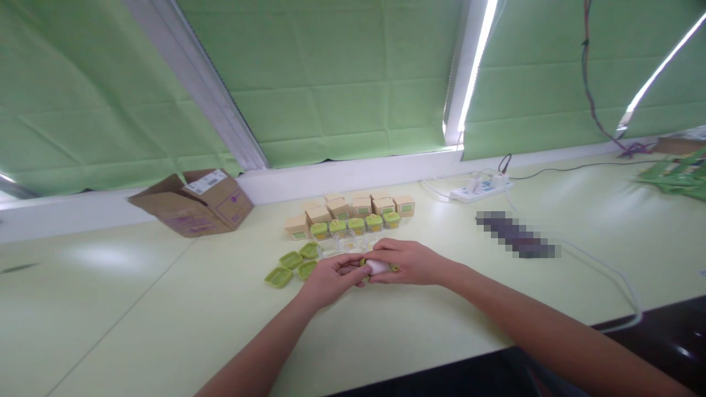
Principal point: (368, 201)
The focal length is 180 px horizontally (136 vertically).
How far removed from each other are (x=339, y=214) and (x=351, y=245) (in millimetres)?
147

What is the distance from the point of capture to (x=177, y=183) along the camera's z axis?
457mm

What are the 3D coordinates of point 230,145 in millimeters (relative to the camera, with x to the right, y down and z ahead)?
(-451, -242, 588)

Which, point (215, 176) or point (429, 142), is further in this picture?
point (429, 142)

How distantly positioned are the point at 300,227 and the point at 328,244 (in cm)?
9.0

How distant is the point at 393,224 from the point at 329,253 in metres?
0.186

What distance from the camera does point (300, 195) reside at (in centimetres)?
84.6

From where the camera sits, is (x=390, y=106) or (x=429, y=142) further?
(x=429, y=142)

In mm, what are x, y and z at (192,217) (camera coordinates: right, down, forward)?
(-468, 58, 481)

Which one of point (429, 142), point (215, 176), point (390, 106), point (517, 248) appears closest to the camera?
point (517, 248)

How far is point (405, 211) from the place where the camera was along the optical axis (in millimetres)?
502

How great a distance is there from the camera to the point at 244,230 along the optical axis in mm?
541

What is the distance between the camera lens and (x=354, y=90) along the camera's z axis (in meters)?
0.592

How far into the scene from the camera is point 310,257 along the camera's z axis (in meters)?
0.408

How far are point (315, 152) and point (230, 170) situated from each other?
0.335 meters

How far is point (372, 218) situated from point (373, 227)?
0.031m

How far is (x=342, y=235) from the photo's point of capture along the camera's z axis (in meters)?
0.463

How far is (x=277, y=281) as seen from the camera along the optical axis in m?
0.359

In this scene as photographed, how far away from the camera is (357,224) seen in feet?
1.501

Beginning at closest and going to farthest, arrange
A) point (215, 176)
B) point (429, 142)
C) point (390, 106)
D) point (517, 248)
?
point (517, 248), point (215, 176), point (390, 106), point (429, 142)

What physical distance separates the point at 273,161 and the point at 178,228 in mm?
405

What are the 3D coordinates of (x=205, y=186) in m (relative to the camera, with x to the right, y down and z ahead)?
(-0.450, -0.054, 0.498)

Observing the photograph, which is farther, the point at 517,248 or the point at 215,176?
the point at 215,176
